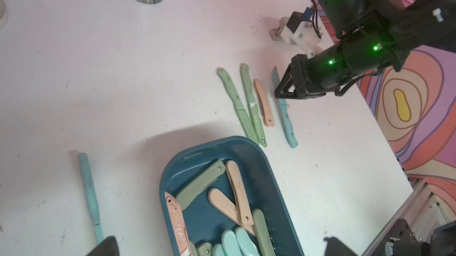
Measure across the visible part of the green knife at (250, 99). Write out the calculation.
Real span ≈ 16.6 cm
Endpoints: (242, 63), (262, 144)
Apparent span = √((262 - 242)² + (144 - 63)²) = 83 px
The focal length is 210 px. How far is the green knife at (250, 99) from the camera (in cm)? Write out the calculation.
Depth = focal length · real span / apparent span = 210 · 16.6 / 83 = 42.0 cm
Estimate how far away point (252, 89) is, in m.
0.432
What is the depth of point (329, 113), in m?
0.515
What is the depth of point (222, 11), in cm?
47.4
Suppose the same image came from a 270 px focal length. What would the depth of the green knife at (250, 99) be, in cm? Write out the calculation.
Depth = focal length · real span / apparent span = 270 · 16.6 / 83 = 54.0 cm
